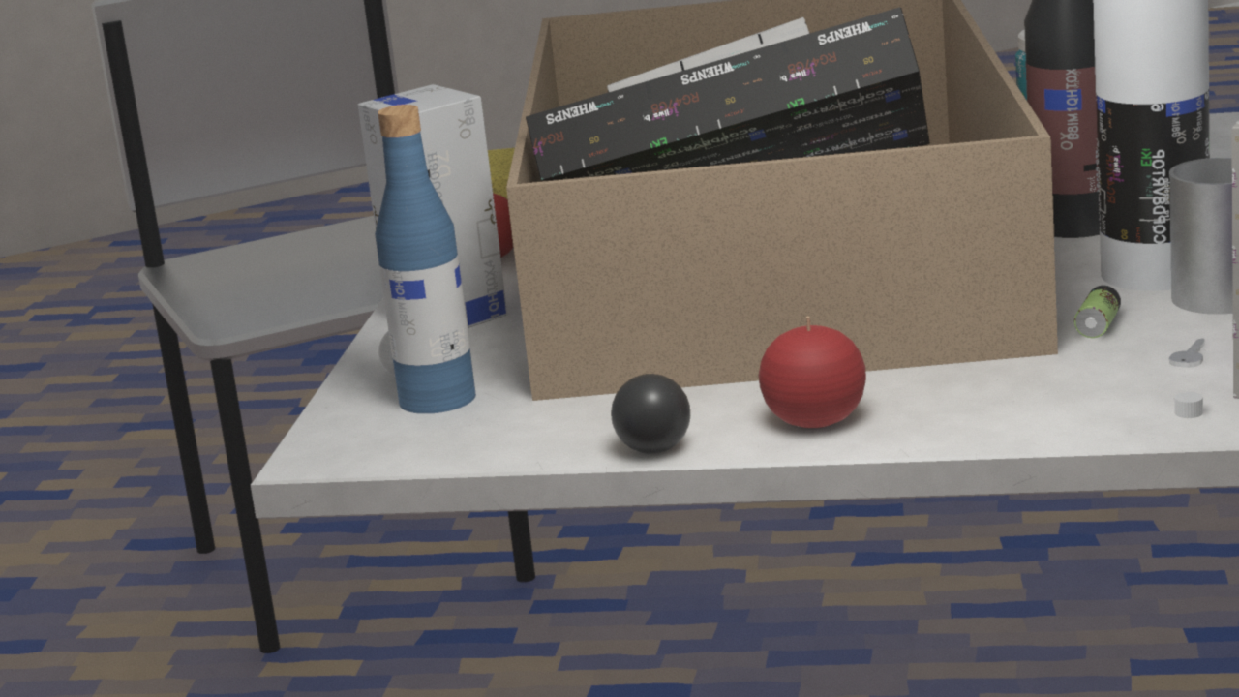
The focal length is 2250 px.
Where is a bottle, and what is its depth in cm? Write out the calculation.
Location: (420, 276)
Opposite edges: (397, 106), (439, 413)
Span in pixels = √((439 - 397)² + (413 - 106)²) = 310 px
True span ≈ 23.6 cm
Depth = focal length × true span / span in pixels = 2250 × 23.6 / 310 = 171.3 cm
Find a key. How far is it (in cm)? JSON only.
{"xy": [1189, 356], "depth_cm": 165.7}
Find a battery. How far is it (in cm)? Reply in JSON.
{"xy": [1097, 312], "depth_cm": 171.3}
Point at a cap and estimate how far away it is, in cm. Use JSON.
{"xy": [1189, 405], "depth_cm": 155.6}
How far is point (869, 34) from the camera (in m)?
1.728
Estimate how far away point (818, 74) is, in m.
1.729
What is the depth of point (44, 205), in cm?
504.8
